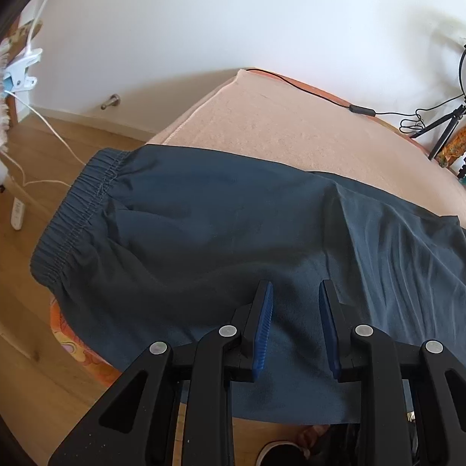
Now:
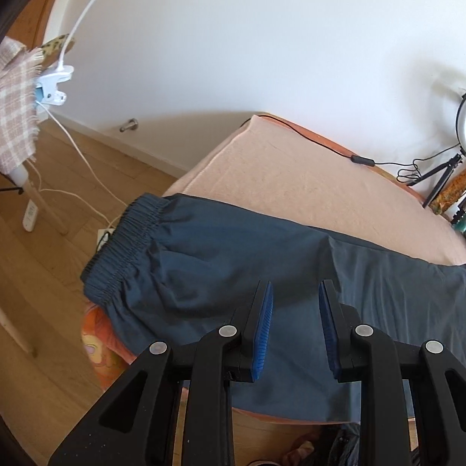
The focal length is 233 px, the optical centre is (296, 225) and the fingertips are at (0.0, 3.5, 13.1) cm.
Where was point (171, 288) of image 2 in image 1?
[135, 255]
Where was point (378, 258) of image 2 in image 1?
[393, 212]
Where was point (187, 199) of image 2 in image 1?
[156, 147]
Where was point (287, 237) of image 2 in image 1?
[283, 185]
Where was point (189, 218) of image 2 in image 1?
[154, 165]
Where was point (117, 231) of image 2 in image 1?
[69, 193]
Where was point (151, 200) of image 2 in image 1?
[110, 153]
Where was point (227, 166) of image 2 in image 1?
[212, 116]
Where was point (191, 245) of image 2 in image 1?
[158, 201]
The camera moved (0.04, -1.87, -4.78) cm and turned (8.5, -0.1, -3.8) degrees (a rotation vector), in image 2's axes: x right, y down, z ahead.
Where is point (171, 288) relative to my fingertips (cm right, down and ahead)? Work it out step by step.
Same point in image 1: (135, 255)
Lens distortion: too large to triangulate
Estimated depth ~ 15.0 cm
Right of the camera ~ -9.2 cm
Down from the camera ~ 4.6 cm
Offset = (right, down, depth) - fingertips = (-9.2, 4.6, 15.0) - (0.0, 3.5, 13.1) = (-9.2, 1.1, 1.9) cm
Is that point where the fingertips would close? no
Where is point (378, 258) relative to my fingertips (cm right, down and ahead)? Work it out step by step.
Same point in image 1: (393, 212)
Lens distortion: too large to triangulate
Estimated depth ~ 29.0 cm
Right of the camera ~ 10.8 cm
Down from the camera ~ 4.3 cm
Offset = (right, down, depth) - fingertips = (10.8, 4.3, 29.0) - (0.0, 3.5, 13.1) = (10.8, 0.8, 15.9) cm
Is that point where the fingertips would close? no
